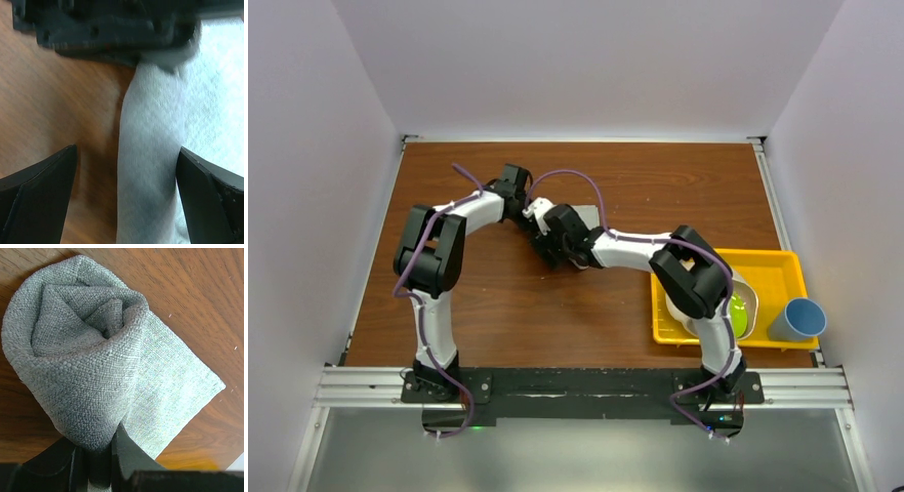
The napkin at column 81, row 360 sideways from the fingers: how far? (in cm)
Left 0.3 cm.
